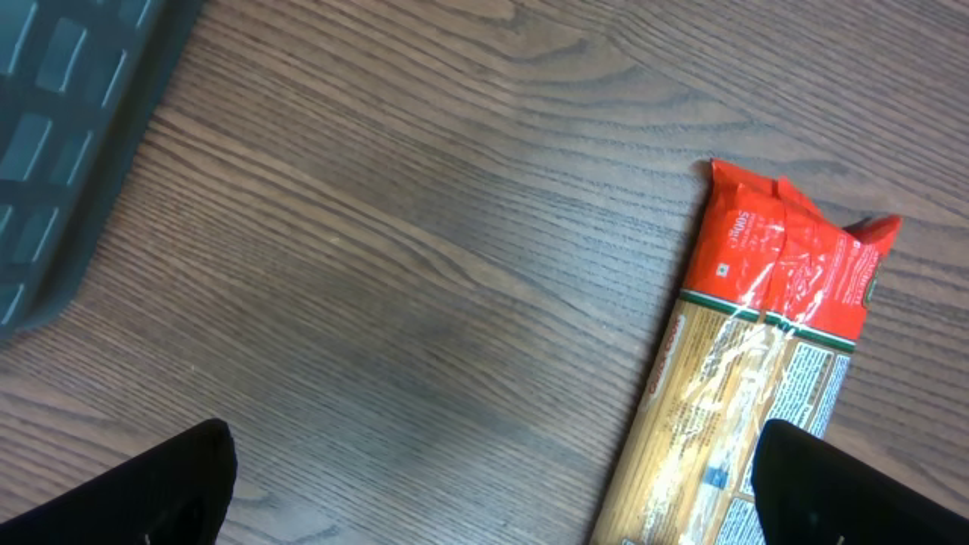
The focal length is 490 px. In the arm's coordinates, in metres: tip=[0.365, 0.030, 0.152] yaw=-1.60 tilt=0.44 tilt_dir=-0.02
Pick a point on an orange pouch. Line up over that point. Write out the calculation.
Orange pouch: pixel (775, 294)
Going straight down, the gripper lands at: (485, 333)
Error right in the picture ≈ 0.132 m
Error up in the picture ≈ 0.024 m
Picture right, in the arm's axes = (cos(yaw), sin(yaw)) = (cos(-1.60), sin(-1.60)) = (-0.029, -1.000)
Picture up, in the arm's axes = (-sin(yaw), cos(yaw)) = (1.000, -0.029)
Move = error right × picture right + error up × picture up = 0.132 × (-0.029, -1.000) + 0.024 × (1.000, -0.029) = (0.020, -0.133) m
New position = tip + move = (0.365, 0.030) + (0.020, -0.133) = (0.385, -0.103) m
Distance to move = √(0.020² + (-0.133)²) = 0.134 m
Lined up to begin with (within 0.02 m)? 0.134 ≥ 0.02, so no
